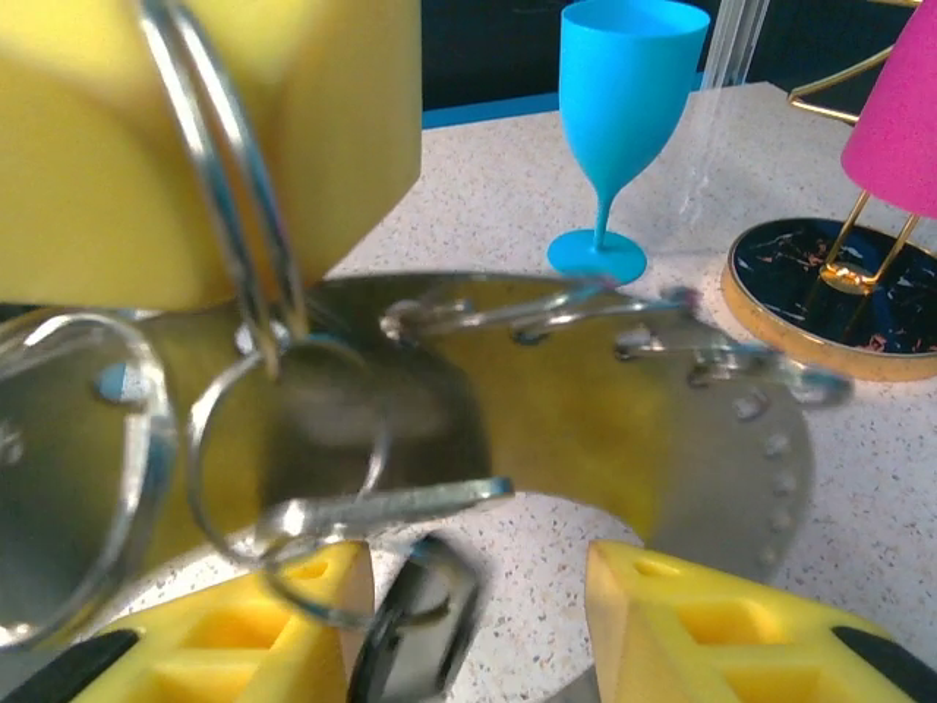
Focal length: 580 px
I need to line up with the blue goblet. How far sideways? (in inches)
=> 3.2 inches to the right.
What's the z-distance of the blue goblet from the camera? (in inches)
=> 11.8 inches.
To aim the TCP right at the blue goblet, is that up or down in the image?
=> Up.
